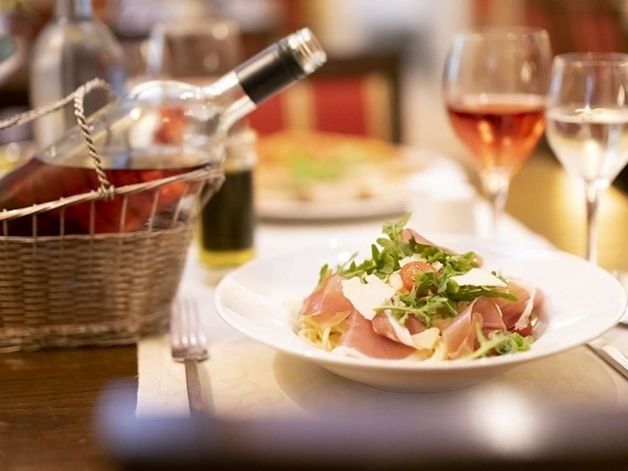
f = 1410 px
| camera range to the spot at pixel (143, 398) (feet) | 3.0 |
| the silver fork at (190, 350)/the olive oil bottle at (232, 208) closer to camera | silver fork |
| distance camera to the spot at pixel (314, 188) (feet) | 4.8 |
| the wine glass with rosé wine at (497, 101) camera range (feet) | 4.1 |
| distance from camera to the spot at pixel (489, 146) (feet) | 4.1 |
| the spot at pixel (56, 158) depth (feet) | 3.3 |
